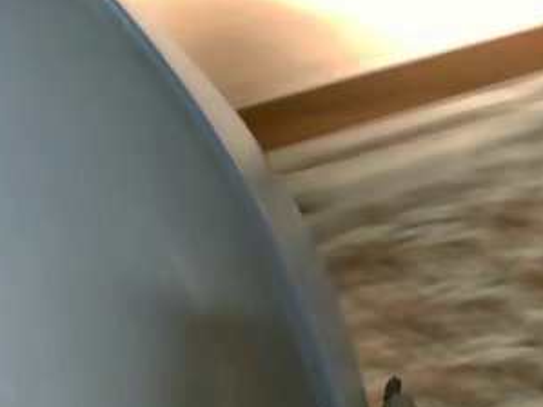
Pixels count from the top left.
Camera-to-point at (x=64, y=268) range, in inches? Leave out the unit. 5.1
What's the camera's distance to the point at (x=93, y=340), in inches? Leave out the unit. 5.1
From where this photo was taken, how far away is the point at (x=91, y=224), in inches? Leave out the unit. 5.0
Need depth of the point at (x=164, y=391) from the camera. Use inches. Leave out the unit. 5.0
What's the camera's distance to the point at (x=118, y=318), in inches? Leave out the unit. 5.0
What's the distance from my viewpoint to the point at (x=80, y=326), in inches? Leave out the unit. 5.1
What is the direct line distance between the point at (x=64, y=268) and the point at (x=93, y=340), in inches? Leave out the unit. 0.6
